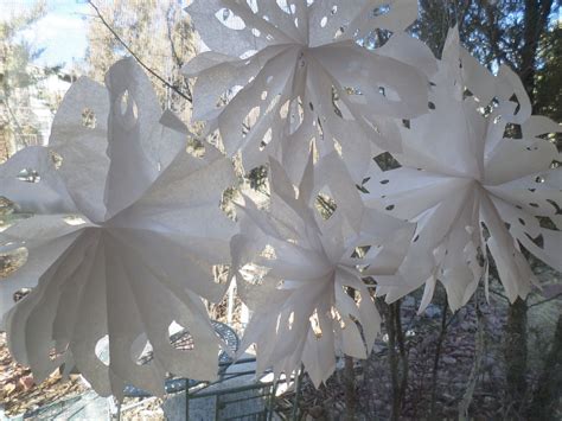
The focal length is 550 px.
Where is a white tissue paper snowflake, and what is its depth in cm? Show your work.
Pixel: (312, 272)
Opposite edges: (298, 369), (329, 155)
Apparent size = sqrt((329 - 298)**2 + (369 - 155)**2) = 216 px
Real size ~ 27.0 cm
Depth = focal length * real size / apparent size = 550 * 27.0 / 216 = 68.8 cm
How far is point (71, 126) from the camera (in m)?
0.673
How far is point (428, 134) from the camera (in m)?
0.730
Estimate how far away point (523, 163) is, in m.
0.727
